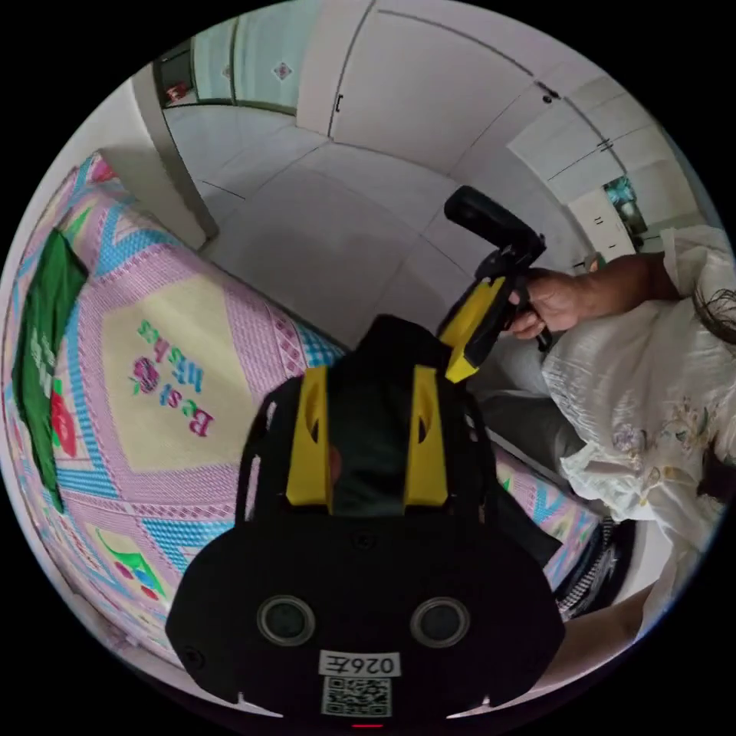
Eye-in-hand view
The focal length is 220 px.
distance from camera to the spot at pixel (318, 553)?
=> Maybe 42 mm.
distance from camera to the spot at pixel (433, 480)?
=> Maybe 67 mm.
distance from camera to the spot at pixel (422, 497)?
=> Maybe 62 mm.
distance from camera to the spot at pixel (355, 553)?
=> Maybe 43 mm.
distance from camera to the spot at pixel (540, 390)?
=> Maybe 375 mm.
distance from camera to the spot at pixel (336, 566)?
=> Maybe 40 mm.
